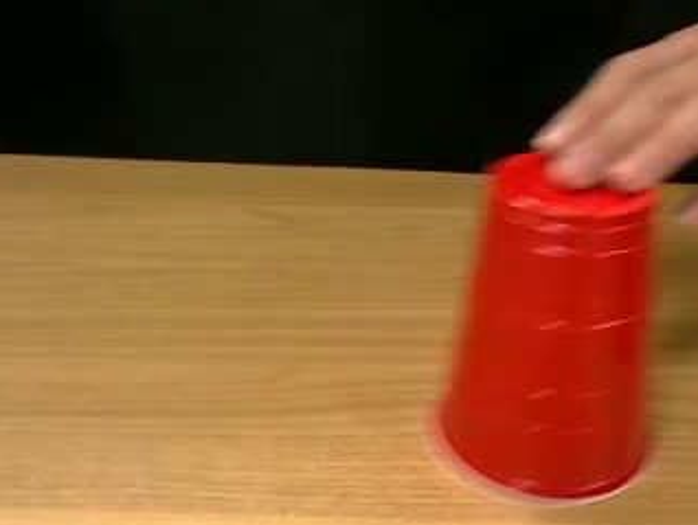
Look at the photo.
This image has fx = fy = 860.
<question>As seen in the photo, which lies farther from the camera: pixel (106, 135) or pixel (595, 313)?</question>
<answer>pixel (106, 135)</answer>
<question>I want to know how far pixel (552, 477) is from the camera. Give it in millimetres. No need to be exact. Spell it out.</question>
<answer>three hundred eighteen millimetres</answer>
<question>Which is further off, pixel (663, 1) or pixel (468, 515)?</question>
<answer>pixel (663, 1)</answer>
